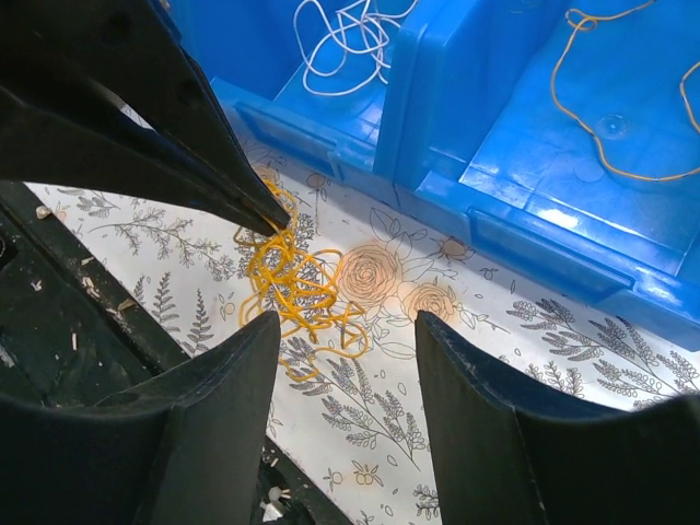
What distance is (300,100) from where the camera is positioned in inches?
12.25

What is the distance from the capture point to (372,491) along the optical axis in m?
0.220

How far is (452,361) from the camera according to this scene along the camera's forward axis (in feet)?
0.319

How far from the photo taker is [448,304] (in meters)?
0.242

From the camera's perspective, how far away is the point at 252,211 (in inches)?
6.80

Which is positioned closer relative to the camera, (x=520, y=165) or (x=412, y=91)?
(x=412, y=91)

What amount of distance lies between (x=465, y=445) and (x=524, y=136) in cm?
22.7

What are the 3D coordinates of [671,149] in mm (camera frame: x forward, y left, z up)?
(240, -181, 67)

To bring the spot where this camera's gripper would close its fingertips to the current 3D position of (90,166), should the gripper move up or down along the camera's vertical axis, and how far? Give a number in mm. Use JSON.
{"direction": "up", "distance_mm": 46}

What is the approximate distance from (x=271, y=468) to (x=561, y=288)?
0.183 m

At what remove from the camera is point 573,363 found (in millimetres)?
218

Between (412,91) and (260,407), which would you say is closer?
(260,407)

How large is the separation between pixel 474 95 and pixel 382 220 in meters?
0.090

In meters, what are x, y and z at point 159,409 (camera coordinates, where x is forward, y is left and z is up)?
(0.065, 0.029, -0.022)

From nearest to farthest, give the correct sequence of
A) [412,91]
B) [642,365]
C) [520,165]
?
[412,91], [642,365], [520,165]

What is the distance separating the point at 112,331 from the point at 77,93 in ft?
0.719

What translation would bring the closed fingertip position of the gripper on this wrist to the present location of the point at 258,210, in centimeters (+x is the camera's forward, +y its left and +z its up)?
(2.4, 3.6, 4.2)

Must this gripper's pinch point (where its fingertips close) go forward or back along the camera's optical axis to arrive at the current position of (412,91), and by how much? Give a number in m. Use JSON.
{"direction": "forward", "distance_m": 0.032}

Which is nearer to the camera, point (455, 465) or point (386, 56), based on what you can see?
point (455, 465)

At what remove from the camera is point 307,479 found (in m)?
0.232

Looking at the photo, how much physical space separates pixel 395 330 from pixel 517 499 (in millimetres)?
180

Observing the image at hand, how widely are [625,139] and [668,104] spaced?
33mm

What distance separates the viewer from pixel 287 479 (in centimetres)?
23.6

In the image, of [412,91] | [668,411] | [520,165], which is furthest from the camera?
[520,165]

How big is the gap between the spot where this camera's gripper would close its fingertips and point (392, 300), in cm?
10.5

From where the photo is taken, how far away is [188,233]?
0.982 feet

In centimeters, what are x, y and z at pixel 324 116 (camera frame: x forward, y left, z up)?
(30.2, 1.8, 10.6)
